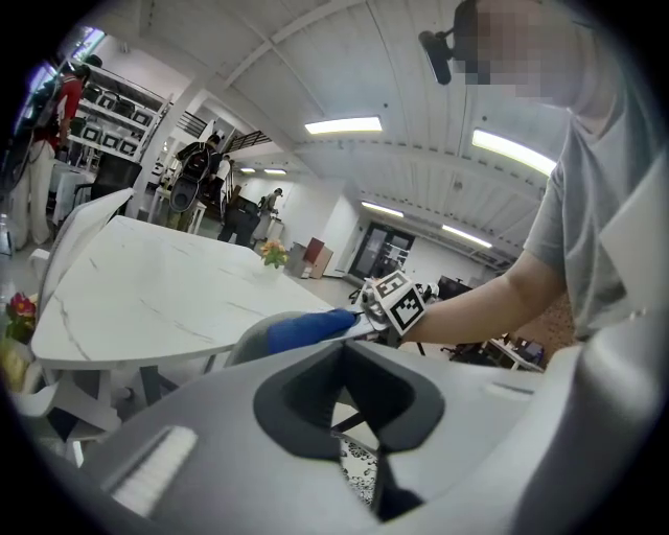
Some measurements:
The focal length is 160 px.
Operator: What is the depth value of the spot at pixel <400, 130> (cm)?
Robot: Close to 171.2 cm.
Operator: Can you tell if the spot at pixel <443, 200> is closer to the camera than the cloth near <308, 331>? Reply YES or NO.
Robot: NO.
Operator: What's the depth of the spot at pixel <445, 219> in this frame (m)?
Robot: I'd estimate 3.396 m.
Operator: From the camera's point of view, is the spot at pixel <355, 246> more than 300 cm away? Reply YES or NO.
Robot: YES.
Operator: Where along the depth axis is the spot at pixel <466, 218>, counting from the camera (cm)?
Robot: The camera is 295.7 cm from the spot at pixel <466, 218>.
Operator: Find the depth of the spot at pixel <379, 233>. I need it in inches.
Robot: Close to 204.1 in.
